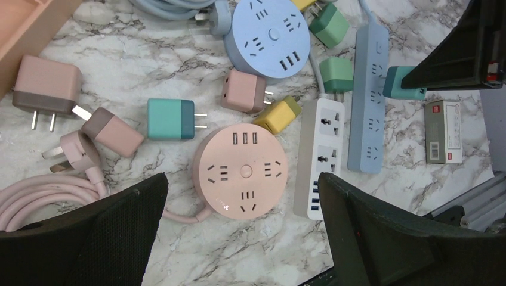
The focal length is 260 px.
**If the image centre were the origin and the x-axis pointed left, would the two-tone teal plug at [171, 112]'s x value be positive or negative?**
positive

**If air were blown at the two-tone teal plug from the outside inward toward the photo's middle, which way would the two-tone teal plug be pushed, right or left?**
right

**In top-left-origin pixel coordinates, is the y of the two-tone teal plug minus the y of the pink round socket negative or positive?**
negative

